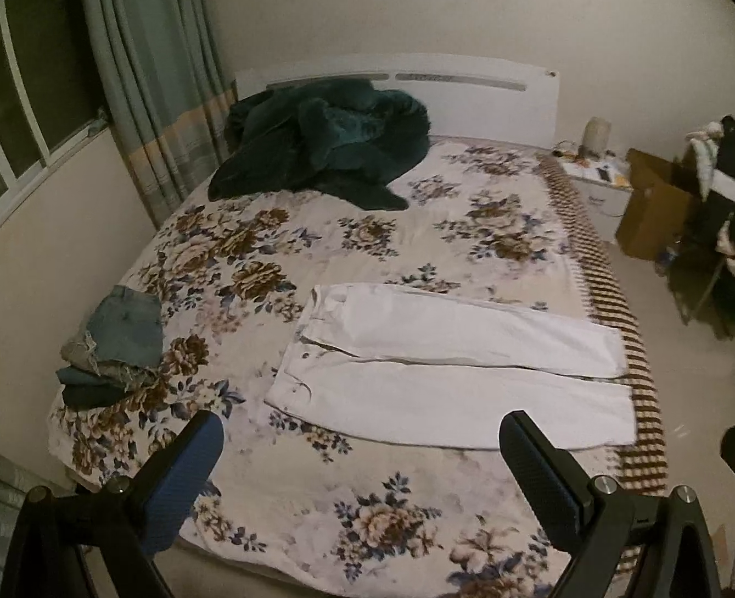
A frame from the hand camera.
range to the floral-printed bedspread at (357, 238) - 1.01 m
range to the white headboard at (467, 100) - 1.43 m
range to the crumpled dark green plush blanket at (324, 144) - 1.09 m
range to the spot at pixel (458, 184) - 1.20 m
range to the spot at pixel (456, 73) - 1.34 m
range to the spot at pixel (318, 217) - 1.09 m
